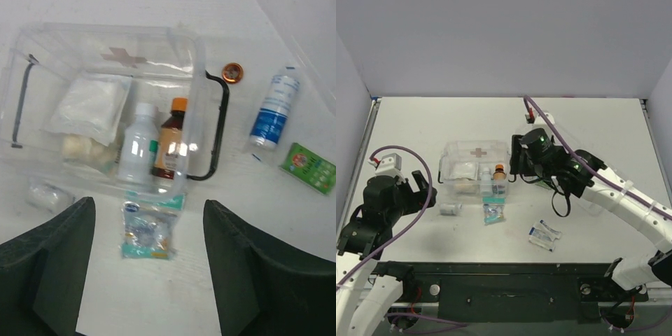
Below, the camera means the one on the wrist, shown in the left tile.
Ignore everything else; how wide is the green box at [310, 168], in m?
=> 0.033 m, roughly.
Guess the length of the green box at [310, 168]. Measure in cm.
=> I'd guess 5.9 cm.
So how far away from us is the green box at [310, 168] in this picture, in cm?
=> That's 34.0 cm.
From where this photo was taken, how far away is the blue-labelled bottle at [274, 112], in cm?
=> The blue-labelled bottle at [274, 112] sits about 34.5 cm away.
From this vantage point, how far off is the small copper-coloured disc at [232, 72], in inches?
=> The depth is 15.1 in.
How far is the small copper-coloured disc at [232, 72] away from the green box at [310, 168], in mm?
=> Around 151 mm.
